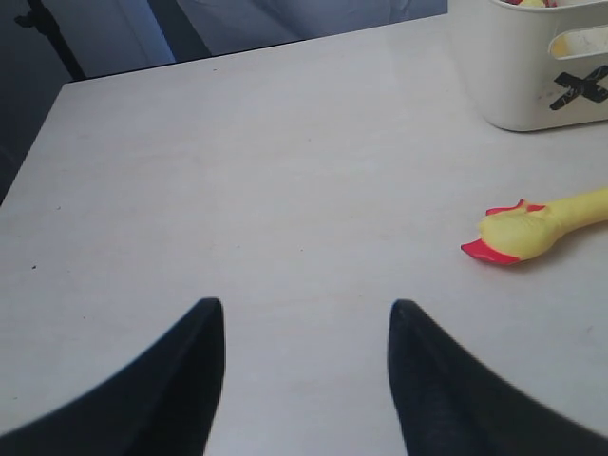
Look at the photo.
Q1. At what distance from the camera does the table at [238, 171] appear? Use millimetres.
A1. 531 mm

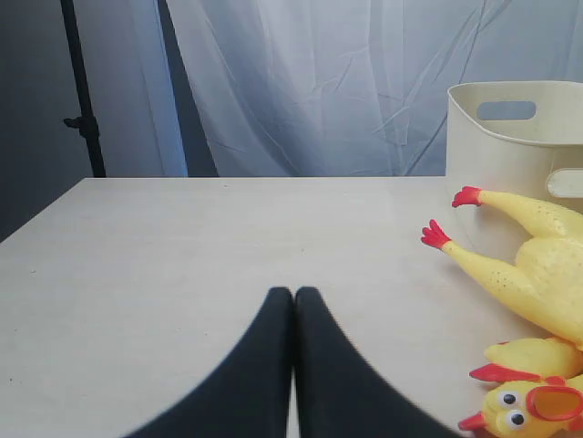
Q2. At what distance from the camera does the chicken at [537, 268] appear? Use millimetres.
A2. 335 mm

